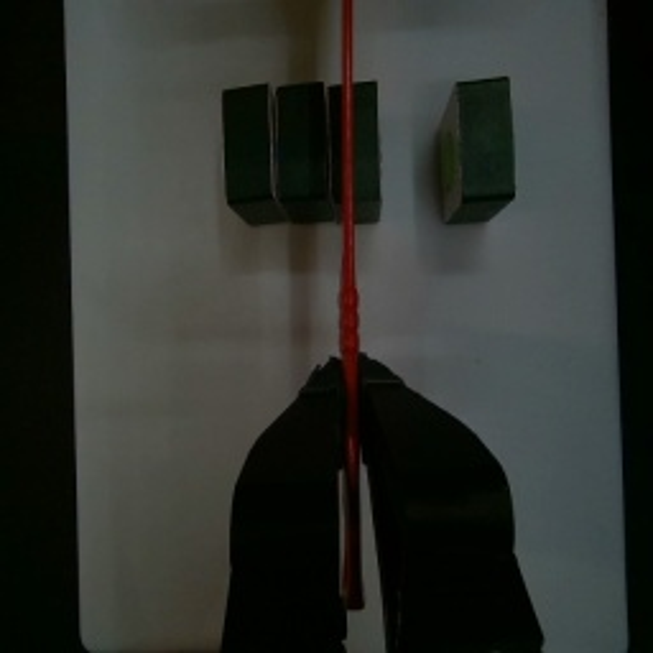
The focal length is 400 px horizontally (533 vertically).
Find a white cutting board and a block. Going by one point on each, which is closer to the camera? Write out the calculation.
White cutting board: pixel (195, 327), depth ≈ 20.4 cm
Block: pixel (248, 113), depth ≈ 16.3 cm
Comparison: 16.3 < 20.4
Answer: block
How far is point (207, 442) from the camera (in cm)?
20.4
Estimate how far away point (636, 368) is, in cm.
18.6
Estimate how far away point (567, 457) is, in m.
0.19
